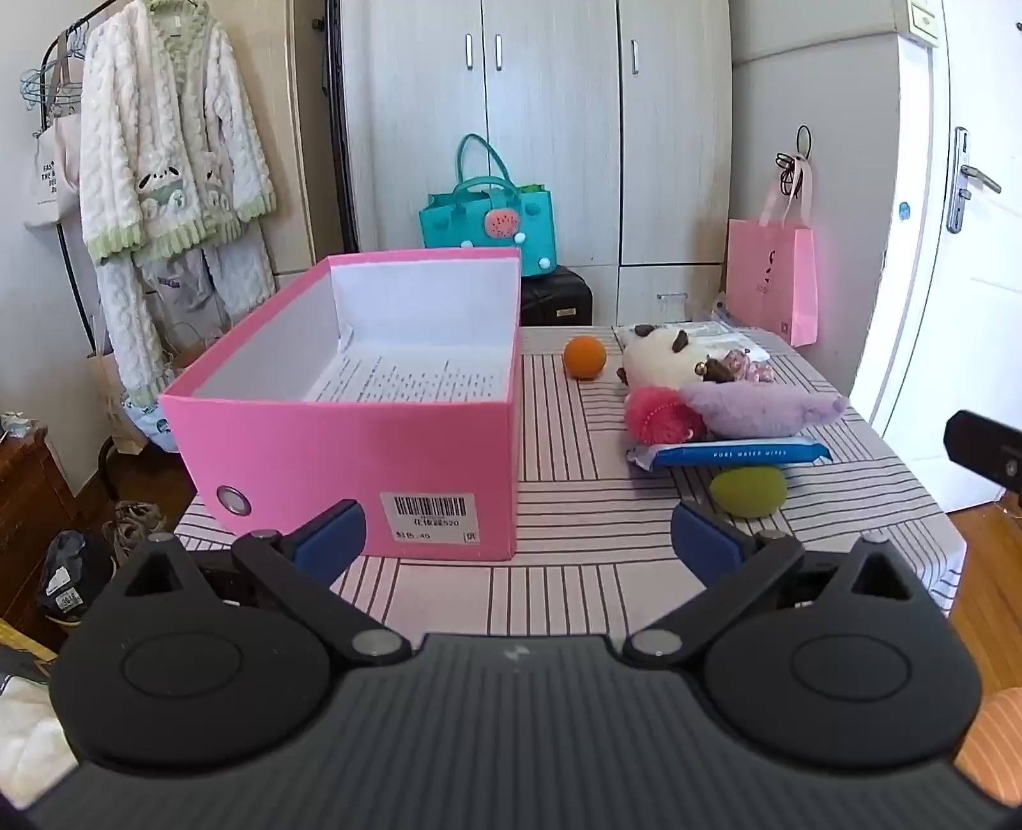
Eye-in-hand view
Operator: Compared with the purple plush, which side edge of the frame is the orange ball at column 585, row 358 closer to, right or left?
Robot: left
Operator: If the orange ball at column 585, row 358 slides left in the image, does the sideways gap between it and the green ball at column 748, row 490 get smaller?
Robot: no
Operator: If a horizontal line sweeps down the photo from its top edge, which would it touch first, the panda toy or the green ball at column 748, row 490?
Robot: the panda toy
Operator: Suppose scene points in front of the lens get negative z values. Which object's z is the maximum of the two, the orange ball at column 585, row 358 or the purple plush?
Robot: the purple plush
